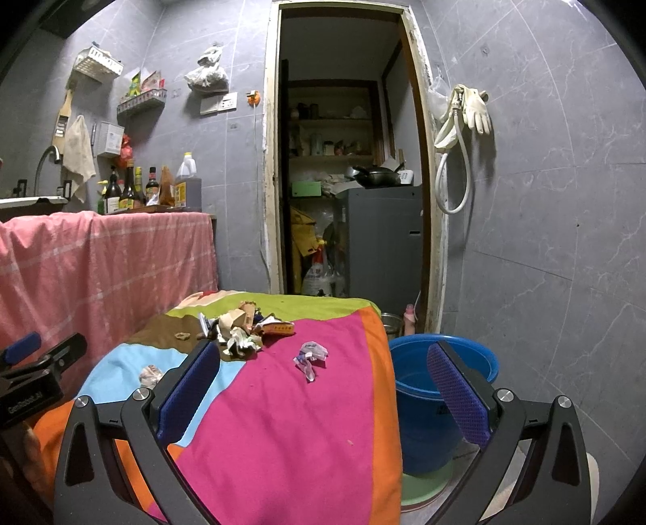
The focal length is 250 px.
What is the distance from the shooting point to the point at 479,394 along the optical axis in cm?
6.3

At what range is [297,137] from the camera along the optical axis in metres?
2.025

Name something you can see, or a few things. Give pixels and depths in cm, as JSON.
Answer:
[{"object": "open doorway", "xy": [343, 181], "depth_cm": 213.2}, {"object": "hose", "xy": [458, 131], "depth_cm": 72.7}, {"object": "blue bucket", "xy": [433, 404], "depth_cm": 33.8}]

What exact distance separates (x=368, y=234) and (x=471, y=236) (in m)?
0.569

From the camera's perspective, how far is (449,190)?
917 mm

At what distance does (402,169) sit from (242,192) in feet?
4.191

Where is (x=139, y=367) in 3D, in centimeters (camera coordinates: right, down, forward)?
(-26.8, 14.5, 27.3)

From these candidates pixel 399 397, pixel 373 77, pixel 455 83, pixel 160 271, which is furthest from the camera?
pixel 373 77

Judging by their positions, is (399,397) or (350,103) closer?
(399,397)

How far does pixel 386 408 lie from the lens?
25.0cm

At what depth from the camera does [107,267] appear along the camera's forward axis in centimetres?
33.8

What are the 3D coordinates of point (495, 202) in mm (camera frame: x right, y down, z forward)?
(633, -242, 712)

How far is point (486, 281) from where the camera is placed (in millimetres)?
807

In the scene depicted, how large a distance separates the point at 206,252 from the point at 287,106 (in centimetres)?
170.3

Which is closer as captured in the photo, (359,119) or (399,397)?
(399,397)

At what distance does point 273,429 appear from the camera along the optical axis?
0.209m

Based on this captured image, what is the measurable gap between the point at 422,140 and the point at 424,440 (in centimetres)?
113.8

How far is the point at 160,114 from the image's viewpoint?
812 millimetres
